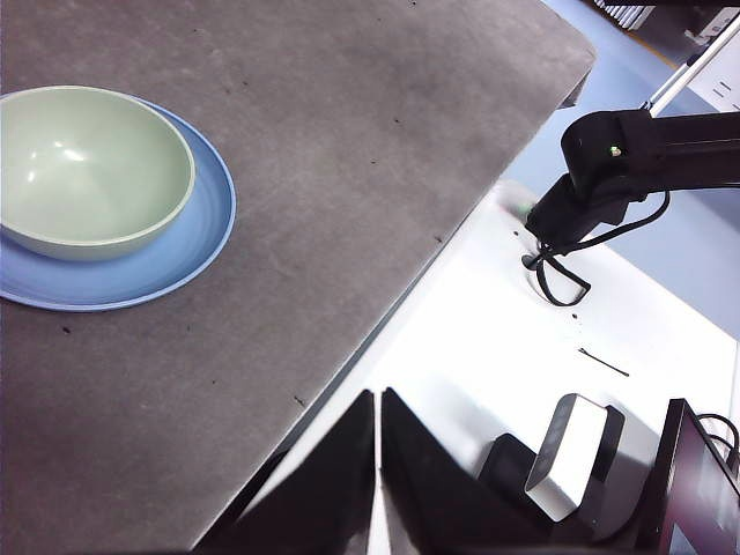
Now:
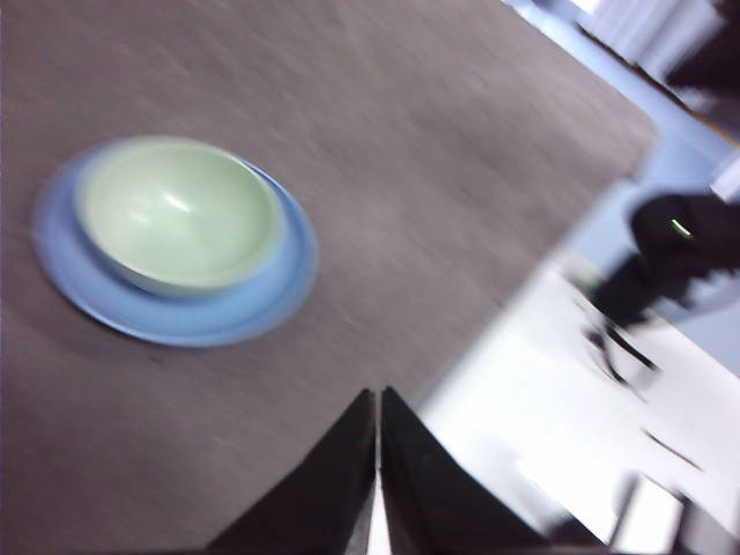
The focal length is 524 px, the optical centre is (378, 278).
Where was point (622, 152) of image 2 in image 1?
[559, 74]
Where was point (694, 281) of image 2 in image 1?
[626, 200]
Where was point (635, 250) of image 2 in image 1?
[571, 173]
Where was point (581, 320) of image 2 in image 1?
[517, 247]
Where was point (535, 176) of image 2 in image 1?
[472, 103]
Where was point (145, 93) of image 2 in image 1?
[28, 32]
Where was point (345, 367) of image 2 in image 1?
[278, 317]
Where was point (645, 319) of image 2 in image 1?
[579, 241]
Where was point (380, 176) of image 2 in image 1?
[306, 112]
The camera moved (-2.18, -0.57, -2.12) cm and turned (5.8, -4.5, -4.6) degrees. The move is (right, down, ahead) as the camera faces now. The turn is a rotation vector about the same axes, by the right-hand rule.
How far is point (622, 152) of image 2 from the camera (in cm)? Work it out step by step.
Same point in image 1: (559, 74)
Lens distortion: small
With the camera's turn undone = (559, 74) rotated by (-5.8, 4.5, 4.6) degrees = (614, 144)
Parallax in x = 614 - 622 = -8 px, too small to triangulate
Depth by eye: about 81.8 cm
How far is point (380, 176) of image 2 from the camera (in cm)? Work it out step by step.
Same point in image 1: (306, 112)
Lens distortion: small
With the camera's turn undone = (306, 112) rotated by (-5.8, 4.5, 4.6) degrees = (360, 166)
Parallax in x = 360 - 380 = -20 px
Pixels from centre = 360 - 378 = -18 px
Depth = (focal length * move right - pixels from centre * move ahead) / parallax = (524 * (-2.18) - (-18) * (-2.12)) / (-20) = (-1142.32 - 38.16) / (-20) = -1180.48 / (-20) = 59.0 cm
